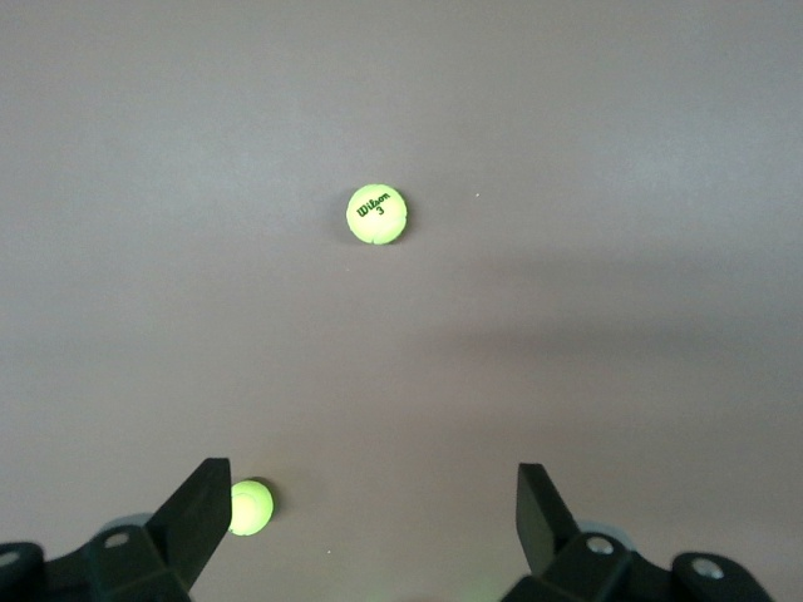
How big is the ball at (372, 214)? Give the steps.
Actual size ≈ 6.8 cm
Edges: (346, 214), (407, 214)
Size in the image = 407 - 346 = 61 px
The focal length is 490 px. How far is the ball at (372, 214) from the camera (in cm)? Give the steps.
Distance from the camera = focal length × actual size / size in the image = 490 × 6.8 / 61 = 54.6 cm
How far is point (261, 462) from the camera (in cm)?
66.3
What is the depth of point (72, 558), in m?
0.108
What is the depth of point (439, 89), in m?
0.568
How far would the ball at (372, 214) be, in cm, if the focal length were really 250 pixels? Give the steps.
Distance from the camera = focal length × actual size / size in the image = 250 × 6.8 / 61 = 27.9 cm
